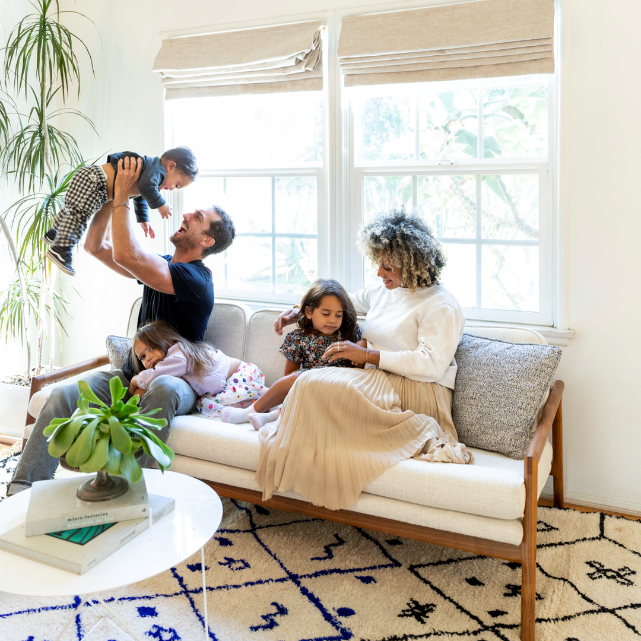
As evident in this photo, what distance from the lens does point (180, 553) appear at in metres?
1.47

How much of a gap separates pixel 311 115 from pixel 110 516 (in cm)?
230

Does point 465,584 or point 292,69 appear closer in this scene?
point 465,584

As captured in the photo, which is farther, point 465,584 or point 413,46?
point 413,46

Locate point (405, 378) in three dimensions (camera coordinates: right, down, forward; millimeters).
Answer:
(339, 233, 2396)

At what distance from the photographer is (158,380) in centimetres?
244

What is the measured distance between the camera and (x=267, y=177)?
3.29 meters

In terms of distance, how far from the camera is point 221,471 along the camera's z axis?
90.4 inches

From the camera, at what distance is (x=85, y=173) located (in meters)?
2.59

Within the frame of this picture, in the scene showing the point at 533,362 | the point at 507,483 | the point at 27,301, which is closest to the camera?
the point at 507,483

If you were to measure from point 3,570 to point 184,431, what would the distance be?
3.30ft

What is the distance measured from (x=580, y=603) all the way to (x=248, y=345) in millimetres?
1739

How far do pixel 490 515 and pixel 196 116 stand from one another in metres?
2.65

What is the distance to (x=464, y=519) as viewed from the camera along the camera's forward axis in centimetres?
190

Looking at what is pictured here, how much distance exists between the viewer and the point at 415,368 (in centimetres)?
233

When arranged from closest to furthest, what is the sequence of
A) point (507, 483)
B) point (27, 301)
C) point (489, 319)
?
point (507, 483) < point (489, 319) < point (27, 301)

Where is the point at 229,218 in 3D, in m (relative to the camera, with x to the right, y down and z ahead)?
(-0.44, -0.49, 2.90)

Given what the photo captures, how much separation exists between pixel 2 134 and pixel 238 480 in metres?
2.53

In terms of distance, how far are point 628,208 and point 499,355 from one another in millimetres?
815

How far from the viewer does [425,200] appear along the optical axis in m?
2.96

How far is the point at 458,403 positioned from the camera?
7.88 ft

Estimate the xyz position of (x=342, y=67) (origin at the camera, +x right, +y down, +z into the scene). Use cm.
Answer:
(10, -122, 289)
